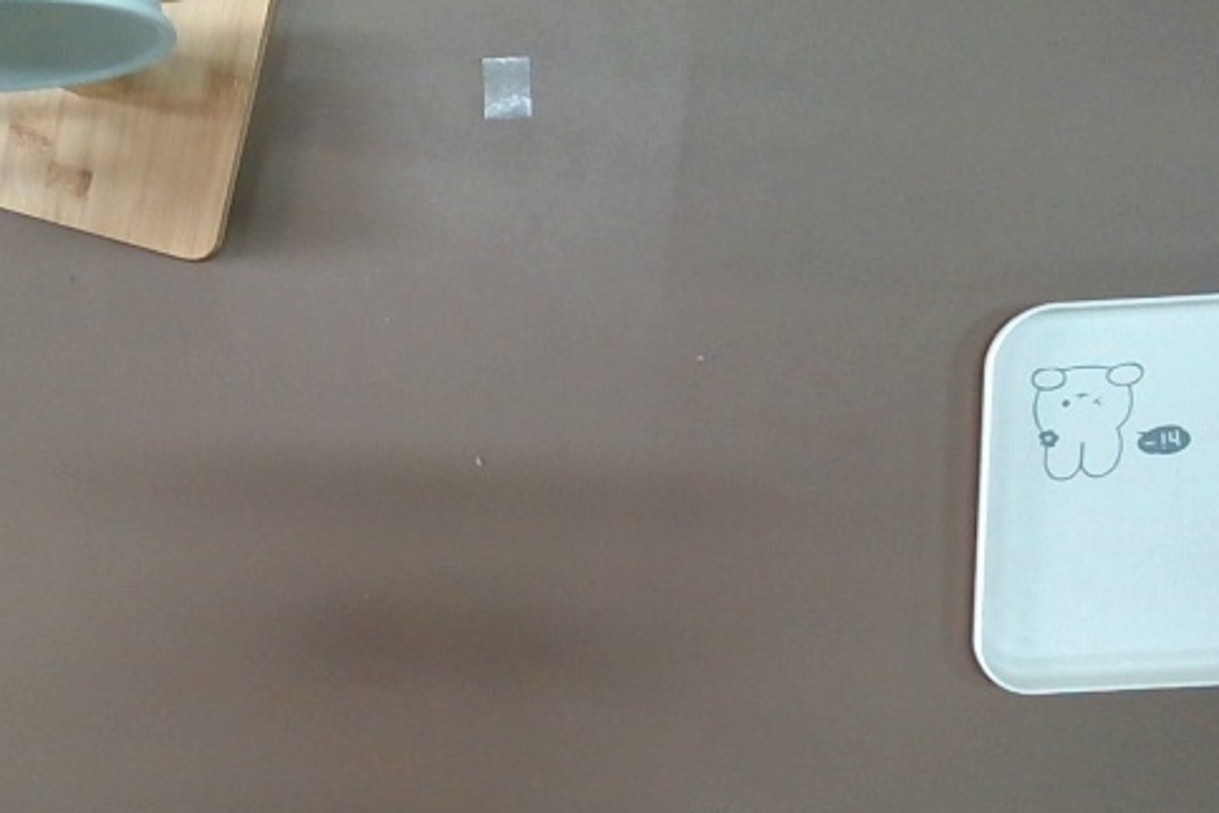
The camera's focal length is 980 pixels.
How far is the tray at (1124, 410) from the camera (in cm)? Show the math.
Actual size ≈ 21.8 cm
Edges: (1120, 301), (1120, 688)
Size in pixels = 688 − 301 = 387 px
Depth = focal length × actual size / size in pixels = 980 × 21.8 / 387 = 55.2 cm
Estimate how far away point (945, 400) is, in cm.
52.6
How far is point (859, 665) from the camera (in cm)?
55.6
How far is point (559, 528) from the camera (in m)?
0.543
